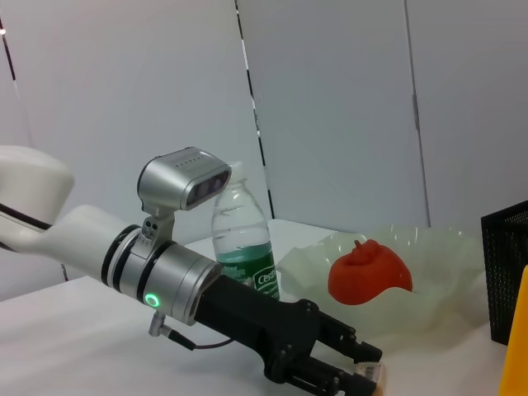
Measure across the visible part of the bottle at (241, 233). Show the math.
Physical size ≈ 5.6 cm
Edges: (213, 238), (267, 229)
Size in pixels = √((267 − 213)² + (238 − 229)²) = 55 px
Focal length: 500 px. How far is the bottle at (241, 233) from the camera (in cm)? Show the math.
Distance = focal length × physical size / size in pixels = 500 × 5.6 / 55 = 50.9 cm
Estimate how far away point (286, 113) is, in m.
0.893
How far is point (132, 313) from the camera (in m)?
0.643
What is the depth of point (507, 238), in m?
0.393
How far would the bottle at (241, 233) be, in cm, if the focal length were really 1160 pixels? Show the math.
Distance = focal length × physical size / size in pixels = 1160 × 5.6 / 55 = 118.1 cm
